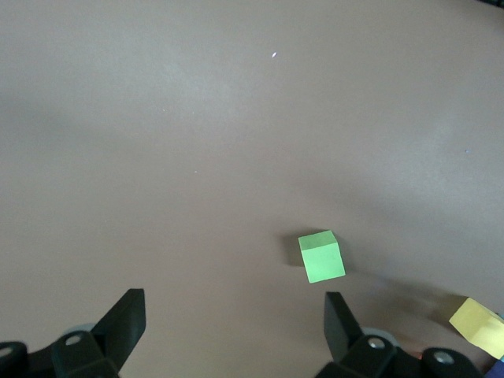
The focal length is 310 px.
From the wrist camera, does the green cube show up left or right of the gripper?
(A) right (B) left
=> A
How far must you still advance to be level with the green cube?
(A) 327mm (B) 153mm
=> A
